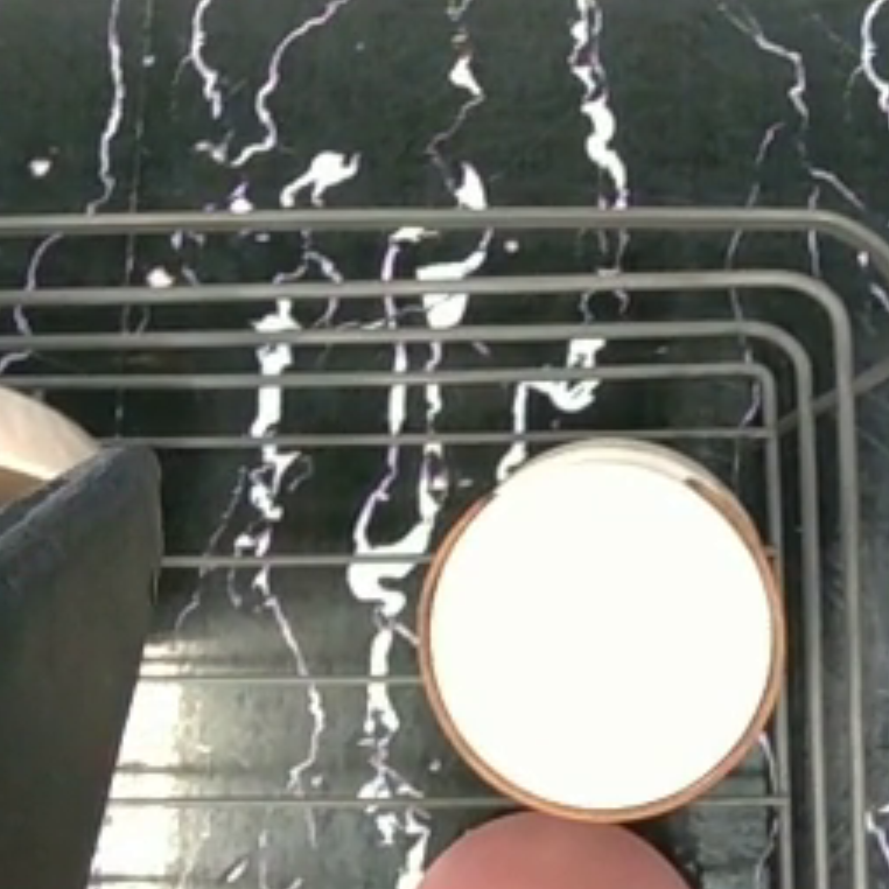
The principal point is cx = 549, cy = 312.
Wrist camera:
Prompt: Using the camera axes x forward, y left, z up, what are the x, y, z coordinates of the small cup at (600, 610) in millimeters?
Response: (256, -9, -56)

